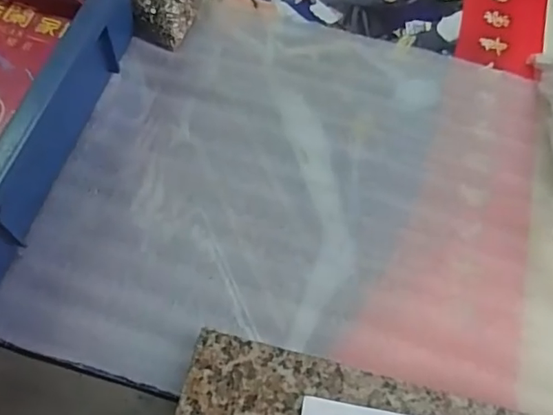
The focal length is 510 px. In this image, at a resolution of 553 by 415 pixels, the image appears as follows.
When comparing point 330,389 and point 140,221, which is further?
point 140,221

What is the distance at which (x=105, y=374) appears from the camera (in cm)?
28.9

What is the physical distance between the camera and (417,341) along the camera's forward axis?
1.000 ft

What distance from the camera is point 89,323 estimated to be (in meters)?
0.30

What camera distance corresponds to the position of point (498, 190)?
0.36 metres

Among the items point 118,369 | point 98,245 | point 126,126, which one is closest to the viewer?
point 118,369

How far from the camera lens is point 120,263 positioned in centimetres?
32.2

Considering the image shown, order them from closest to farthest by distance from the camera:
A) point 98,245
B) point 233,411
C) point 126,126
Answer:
point 233,411
point 98,245
point 126,126

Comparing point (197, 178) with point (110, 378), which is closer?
point (110, 378)

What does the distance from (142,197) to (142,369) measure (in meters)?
0.12

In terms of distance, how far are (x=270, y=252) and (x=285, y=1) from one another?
22.1cm

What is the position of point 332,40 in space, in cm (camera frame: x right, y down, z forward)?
(4.2, -13.0, 41.5)

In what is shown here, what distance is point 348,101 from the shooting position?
386mm

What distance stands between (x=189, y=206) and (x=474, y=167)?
197mm

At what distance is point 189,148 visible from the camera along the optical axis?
36.4 cm

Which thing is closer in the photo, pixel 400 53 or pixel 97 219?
pixel 97 219

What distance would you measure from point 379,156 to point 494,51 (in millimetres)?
139

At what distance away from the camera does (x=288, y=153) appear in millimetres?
367

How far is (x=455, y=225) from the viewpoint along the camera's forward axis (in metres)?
0.35

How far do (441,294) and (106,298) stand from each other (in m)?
0.21

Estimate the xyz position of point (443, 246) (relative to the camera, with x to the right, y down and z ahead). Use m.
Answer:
(0.106, 0.026, 0.338)

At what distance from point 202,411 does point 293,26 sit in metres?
0.30

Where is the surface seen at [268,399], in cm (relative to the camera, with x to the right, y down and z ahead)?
(-0.5, 10.1, 26.4)
